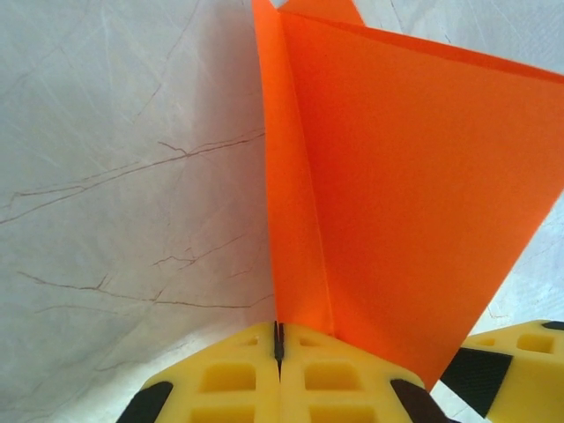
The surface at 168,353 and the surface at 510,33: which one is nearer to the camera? the surface at 168,353
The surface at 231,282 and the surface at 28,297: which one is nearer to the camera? the surface at 28,297
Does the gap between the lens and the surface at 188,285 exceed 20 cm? no
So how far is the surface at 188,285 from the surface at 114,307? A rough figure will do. 2 cm
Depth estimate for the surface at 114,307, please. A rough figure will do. 9 cm
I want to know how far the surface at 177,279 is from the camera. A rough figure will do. 9 cm
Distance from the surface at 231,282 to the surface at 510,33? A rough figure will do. 17 cm
